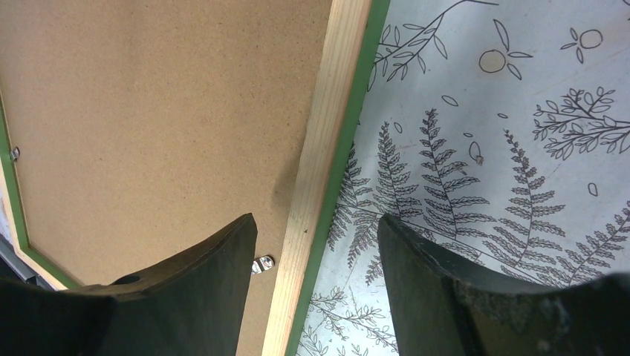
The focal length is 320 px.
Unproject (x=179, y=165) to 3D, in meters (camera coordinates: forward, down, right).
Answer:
(0.193, -0.010, -0.083)

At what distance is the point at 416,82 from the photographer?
129 millimetres

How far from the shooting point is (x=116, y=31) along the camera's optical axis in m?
0.18

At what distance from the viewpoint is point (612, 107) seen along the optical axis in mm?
103

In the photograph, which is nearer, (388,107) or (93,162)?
(388,107)

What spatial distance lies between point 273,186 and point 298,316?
3.10 inches

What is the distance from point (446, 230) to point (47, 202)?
1.121ft

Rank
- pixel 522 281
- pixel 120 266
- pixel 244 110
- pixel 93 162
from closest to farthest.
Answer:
1. pixel 522 281
2. pixel 244 110
3. pixel 93 162
4. pixel 120 266

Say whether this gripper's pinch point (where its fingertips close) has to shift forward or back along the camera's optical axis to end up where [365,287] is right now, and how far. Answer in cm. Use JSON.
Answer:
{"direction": "forward", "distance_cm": 1.9}

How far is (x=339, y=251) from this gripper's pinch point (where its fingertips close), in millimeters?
30

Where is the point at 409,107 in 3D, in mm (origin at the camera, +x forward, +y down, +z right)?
(132, -31, 38)

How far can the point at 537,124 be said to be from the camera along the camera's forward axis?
11.4cm

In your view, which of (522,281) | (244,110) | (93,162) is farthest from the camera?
(93,162)

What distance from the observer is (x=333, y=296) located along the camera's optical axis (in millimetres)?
180

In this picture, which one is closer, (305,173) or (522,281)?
(522,281)

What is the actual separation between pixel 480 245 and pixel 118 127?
222 millimetres

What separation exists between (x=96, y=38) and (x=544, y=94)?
0.24 m

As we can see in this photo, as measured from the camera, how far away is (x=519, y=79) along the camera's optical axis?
112 millimetres

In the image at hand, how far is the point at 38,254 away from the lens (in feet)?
1.10

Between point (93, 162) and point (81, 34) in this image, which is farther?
point (93, 162)

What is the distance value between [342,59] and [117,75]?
15.0 centimetres

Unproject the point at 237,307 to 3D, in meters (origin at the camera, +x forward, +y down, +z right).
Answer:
(0.116, 0.046, -0.029)

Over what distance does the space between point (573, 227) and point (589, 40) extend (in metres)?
0.06

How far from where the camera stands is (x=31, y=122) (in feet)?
0.86

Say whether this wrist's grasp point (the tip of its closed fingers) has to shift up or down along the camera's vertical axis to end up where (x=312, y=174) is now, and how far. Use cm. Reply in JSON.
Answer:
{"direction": "up", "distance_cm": 2.2}

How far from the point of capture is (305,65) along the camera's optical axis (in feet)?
0.45

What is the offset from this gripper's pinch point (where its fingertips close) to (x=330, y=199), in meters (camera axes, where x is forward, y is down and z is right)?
(0.007, -0.010, 0.007)
